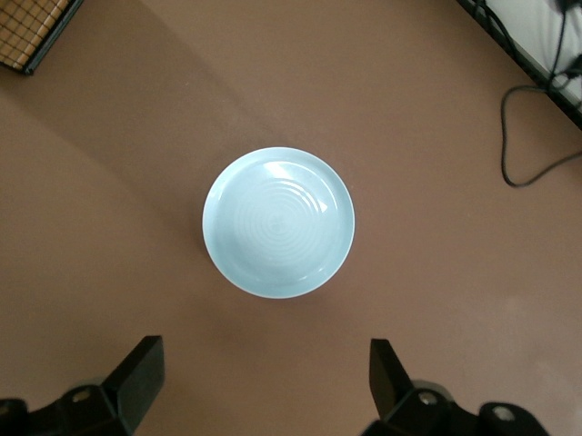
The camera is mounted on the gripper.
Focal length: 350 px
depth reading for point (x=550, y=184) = 47.1 centimeters
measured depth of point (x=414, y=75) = 44.2 centimeters
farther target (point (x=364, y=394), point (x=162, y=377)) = point (x=364, y=394)
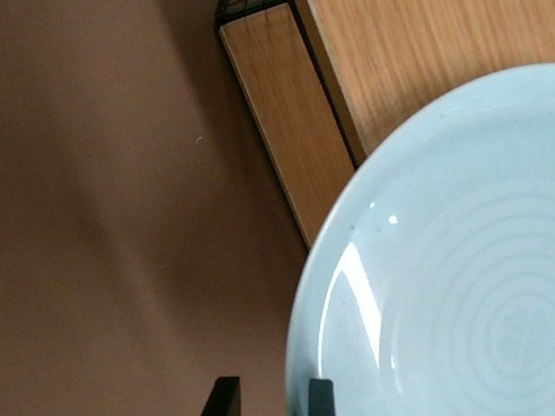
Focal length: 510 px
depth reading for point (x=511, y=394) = 17.9 centimeters
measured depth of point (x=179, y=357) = 31.7 centimeters
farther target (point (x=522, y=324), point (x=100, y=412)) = point (x=100, y=412)
